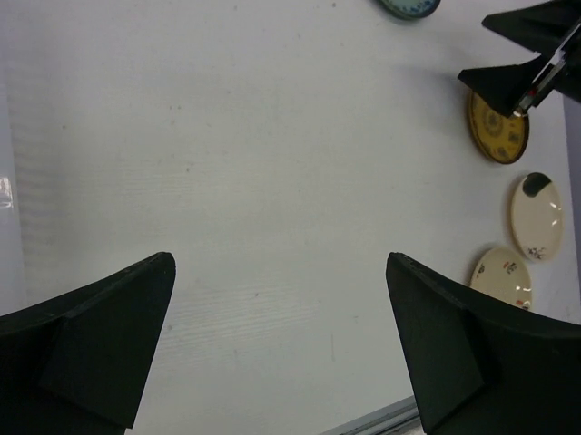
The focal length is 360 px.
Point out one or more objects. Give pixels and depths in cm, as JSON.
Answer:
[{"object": "brown-yellow plate", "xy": [498, 127], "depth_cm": 54.2}]

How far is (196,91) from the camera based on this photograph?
1.076 feet

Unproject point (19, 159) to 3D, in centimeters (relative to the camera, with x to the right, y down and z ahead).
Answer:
(-20.5, -4.7, 26.3)

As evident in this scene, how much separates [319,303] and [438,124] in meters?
0.30

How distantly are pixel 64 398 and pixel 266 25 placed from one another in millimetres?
375

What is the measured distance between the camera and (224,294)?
33.5cm

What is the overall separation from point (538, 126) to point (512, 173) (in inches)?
4.74

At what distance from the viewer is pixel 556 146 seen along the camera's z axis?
62.8 centimetres

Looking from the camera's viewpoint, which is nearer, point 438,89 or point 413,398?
point 413,398

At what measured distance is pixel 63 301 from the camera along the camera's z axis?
9.3cm

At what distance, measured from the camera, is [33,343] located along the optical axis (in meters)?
0.07

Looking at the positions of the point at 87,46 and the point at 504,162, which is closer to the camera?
the point at 87,46

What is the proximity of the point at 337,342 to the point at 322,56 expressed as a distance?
0.32 metres

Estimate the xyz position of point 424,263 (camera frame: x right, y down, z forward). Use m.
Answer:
(0.171, 0.053, 0.460)

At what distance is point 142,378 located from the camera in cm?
12.0

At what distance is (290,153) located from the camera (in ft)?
1.22

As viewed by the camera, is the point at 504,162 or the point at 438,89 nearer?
the point at 438,89

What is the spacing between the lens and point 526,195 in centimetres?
56.8
